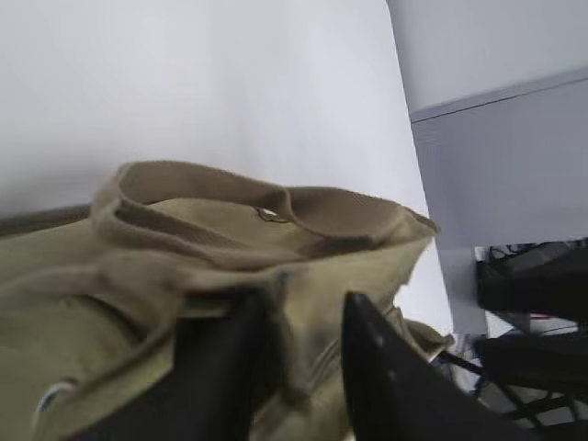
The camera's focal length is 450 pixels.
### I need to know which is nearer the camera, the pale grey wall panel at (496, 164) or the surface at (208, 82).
the surface at (208, 82)

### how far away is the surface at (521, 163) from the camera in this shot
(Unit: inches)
~41.2 inches

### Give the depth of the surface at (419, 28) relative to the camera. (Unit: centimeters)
~80.7 centimeters

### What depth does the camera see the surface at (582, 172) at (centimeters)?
~101.2 centimeters

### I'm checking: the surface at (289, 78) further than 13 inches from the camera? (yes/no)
yes

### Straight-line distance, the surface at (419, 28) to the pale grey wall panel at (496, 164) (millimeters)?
~429 millimeters

